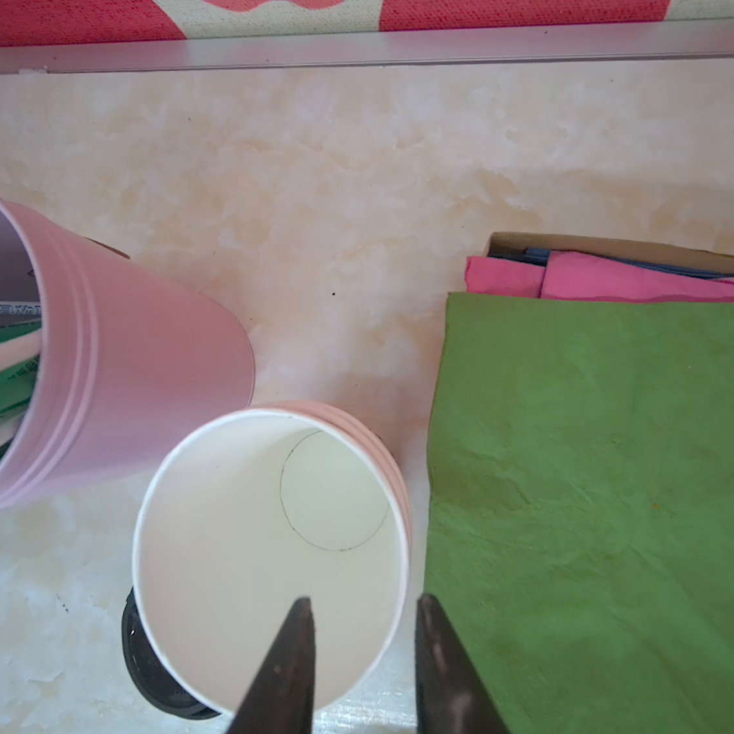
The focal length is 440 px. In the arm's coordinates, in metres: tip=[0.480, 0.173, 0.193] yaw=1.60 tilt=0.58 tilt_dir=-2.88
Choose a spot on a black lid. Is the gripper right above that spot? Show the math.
Black lid: pixel (159, 688)
Going straight down, the gripper lands at: (402, 487)
Offset right in the image ≈ -0.139 m
Offset up in the image ≈ -0.102 m
Image right, in the arm's axes = (cos(yaw), sin(yaw)) = (cos(1.60), sin(1.60)) = (-0.029, 1.000)
Image up, in the arm's axes = (-sin(yaw), cos(yaw)) = (-1.000, -0.029)
Move = offset right × image right + offset up × image up = -0.139 × (-0.029, 1.000) + (-0.102) × (-1.000, -0.029) = (0.106, -0.136) m
New position = tip + move = (0.480, 0.173) + (0.106, -0.136) = (0.586, 0.037) m
Length of the move = √(0.106² + (-0.136)²) = 0.172 m
Lined up (within 0.02 m)? 0.172 ≥ 0.02, so no
